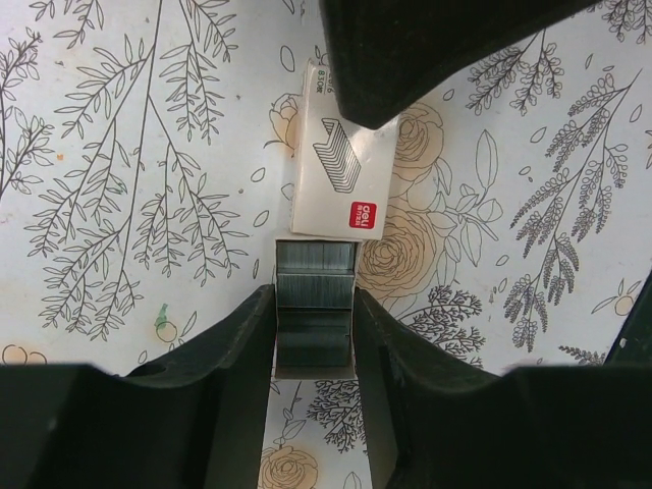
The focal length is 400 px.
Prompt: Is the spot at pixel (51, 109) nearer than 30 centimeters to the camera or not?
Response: Yep.

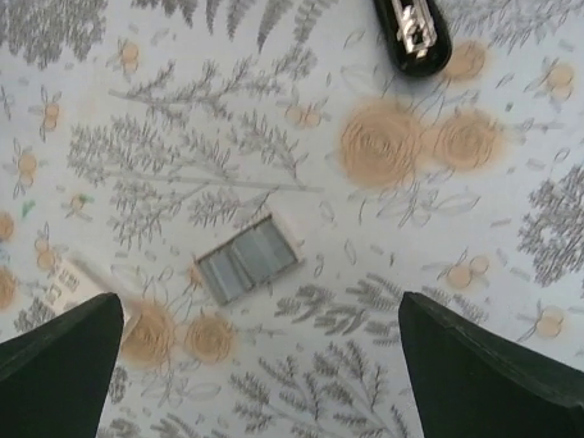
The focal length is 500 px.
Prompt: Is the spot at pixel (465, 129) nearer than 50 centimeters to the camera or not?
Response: Yep.

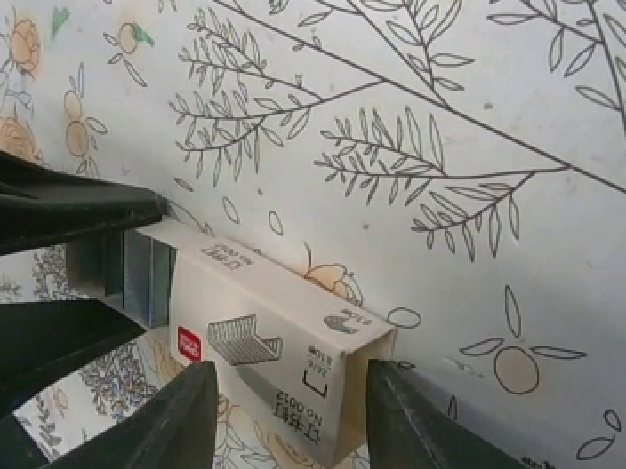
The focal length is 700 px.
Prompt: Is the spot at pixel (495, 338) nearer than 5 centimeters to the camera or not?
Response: Nope.

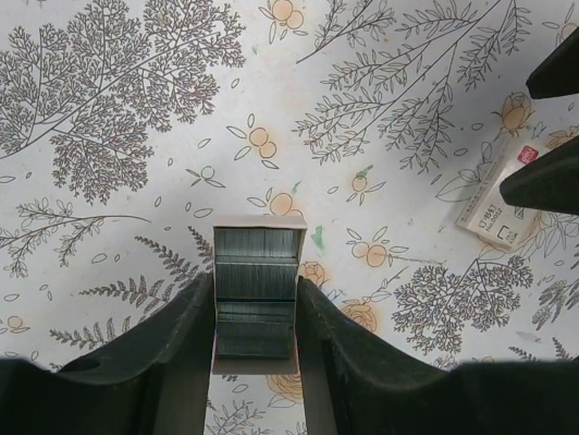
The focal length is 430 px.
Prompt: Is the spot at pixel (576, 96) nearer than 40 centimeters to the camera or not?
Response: Yep.

